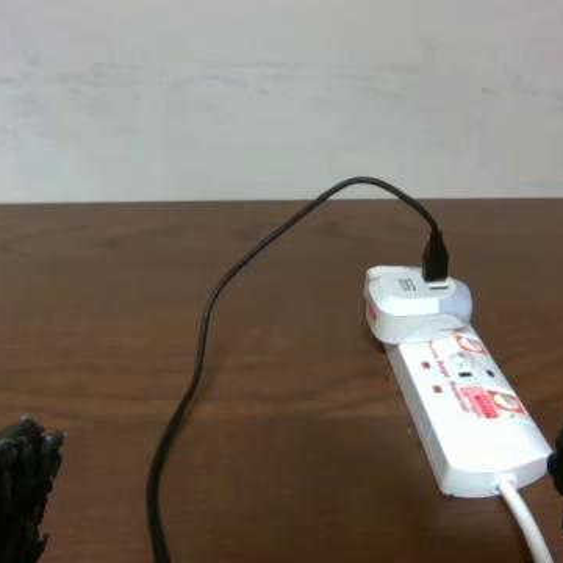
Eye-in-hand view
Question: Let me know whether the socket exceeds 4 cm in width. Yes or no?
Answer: yes

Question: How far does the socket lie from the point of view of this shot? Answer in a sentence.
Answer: I'd say 28.8 cm.

